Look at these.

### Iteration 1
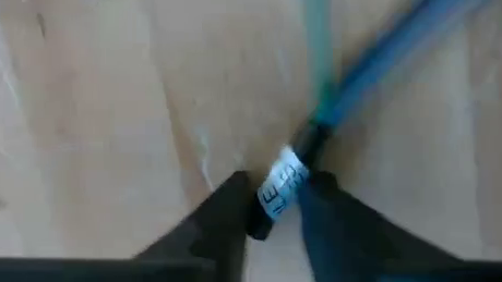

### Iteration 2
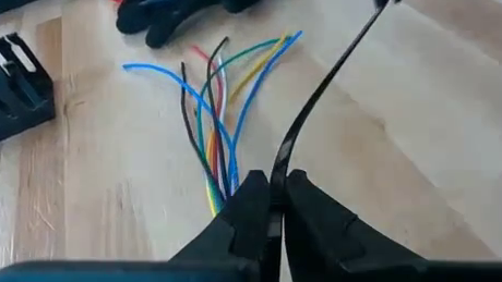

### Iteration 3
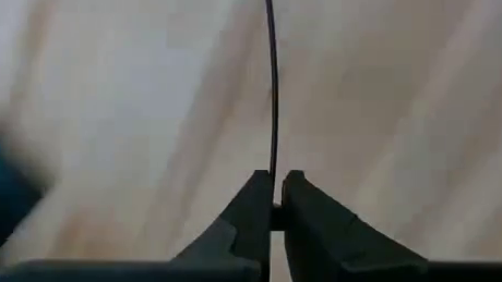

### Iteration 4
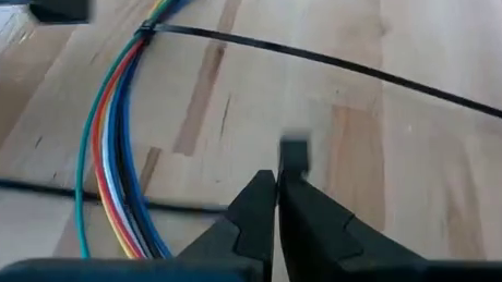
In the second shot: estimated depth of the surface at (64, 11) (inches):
14.2
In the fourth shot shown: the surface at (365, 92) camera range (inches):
7.7
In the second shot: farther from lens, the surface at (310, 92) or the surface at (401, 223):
surface at (310, 92)
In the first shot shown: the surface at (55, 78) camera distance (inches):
3.4
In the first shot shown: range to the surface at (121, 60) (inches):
3.4
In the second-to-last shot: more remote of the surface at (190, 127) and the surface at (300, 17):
surface at (190, 127)
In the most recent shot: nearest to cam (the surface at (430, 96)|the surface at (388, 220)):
surface at (388, 220)
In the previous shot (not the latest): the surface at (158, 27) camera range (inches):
6.0
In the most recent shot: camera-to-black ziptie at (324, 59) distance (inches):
8.0
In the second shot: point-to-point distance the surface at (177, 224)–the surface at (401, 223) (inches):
4.2
